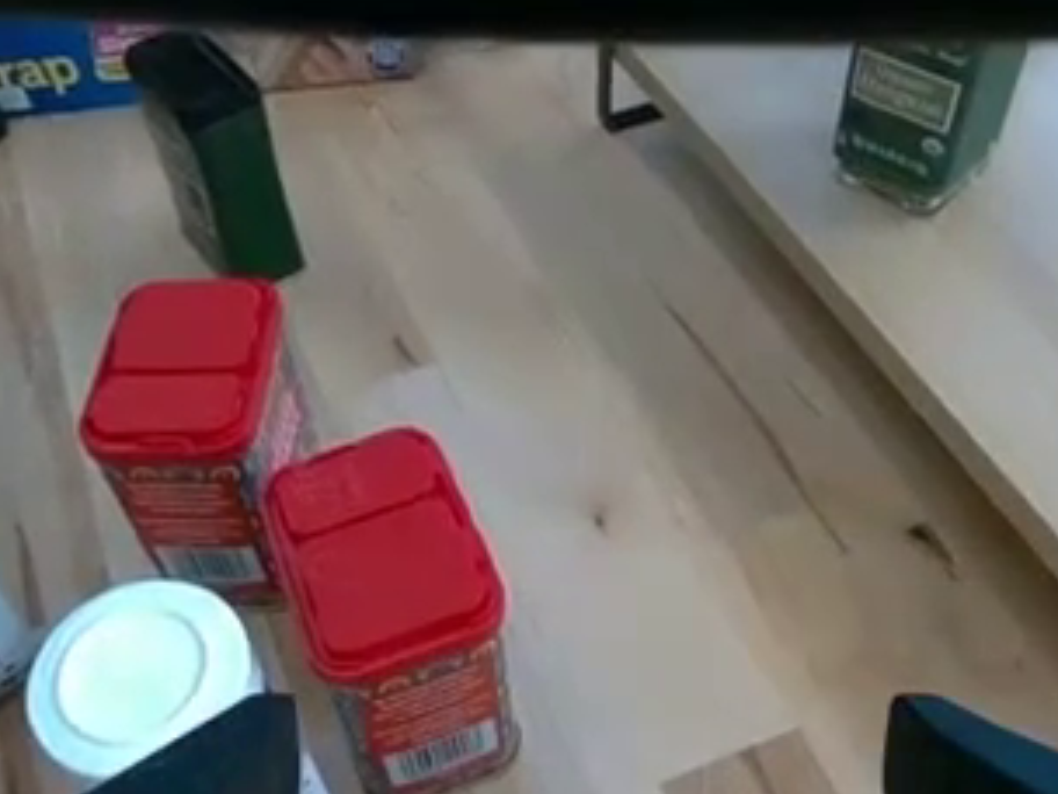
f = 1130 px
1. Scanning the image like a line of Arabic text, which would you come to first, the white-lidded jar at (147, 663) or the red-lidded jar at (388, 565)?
the red-lidded jar
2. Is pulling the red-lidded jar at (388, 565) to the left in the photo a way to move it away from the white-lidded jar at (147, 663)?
no
